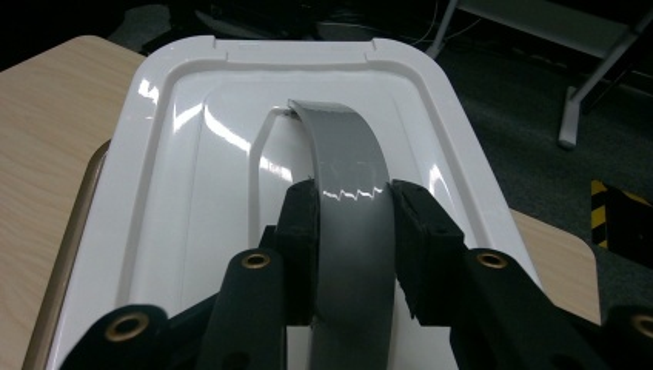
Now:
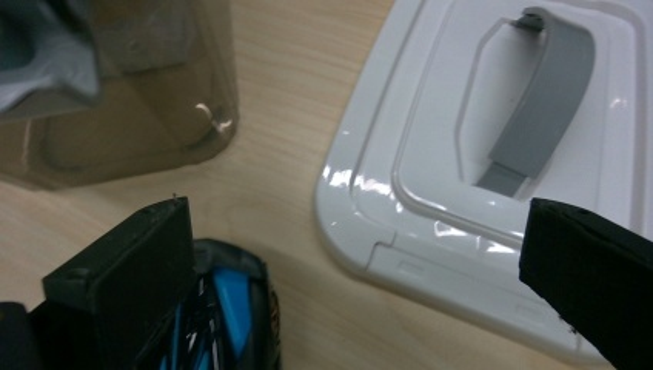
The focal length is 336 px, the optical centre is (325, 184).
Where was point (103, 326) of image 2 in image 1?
on the gripper
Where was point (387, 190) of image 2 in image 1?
out of view
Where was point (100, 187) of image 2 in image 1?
out of view
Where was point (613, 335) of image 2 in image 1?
on the gripper
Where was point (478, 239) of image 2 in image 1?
out of view
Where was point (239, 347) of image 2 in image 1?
out of view
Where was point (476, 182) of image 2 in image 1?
out of view
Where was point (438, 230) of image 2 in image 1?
out of view
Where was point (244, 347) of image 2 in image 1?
out of view
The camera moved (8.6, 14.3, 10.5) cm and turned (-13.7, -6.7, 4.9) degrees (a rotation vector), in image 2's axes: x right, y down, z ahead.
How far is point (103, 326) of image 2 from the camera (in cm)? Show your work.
Same point in image 1: it moves with the camera, so can't triangulate
Depth ~ 5.5 cm
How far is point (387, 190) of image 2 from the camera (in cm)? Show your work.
Same point in image 1: out of view, so can't triangulate
Depth ~ 17.4 cm
